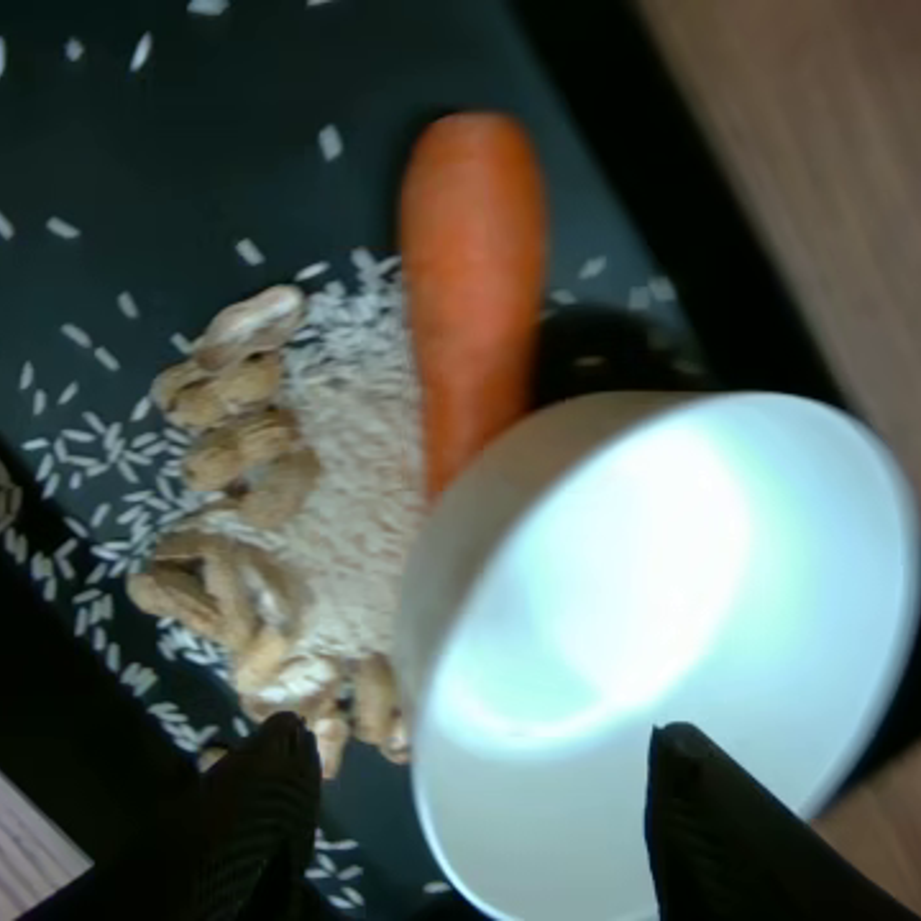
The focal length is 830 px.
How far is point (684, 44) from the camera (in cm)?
19.2
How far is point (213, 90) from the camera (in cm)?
17.6
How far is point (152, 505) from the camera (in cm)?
19.4
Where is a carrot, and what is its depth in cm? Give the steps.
Location: (472, 292)
Edges: (473, 113), (473, 454)
Size in pixels = 454 − 113 = 341 px
True size ≈ 7.3 cm
Depth = focal length × true size ÷ size in pixels = 830 × 7.3 ÷ 341 = 17.8 cm
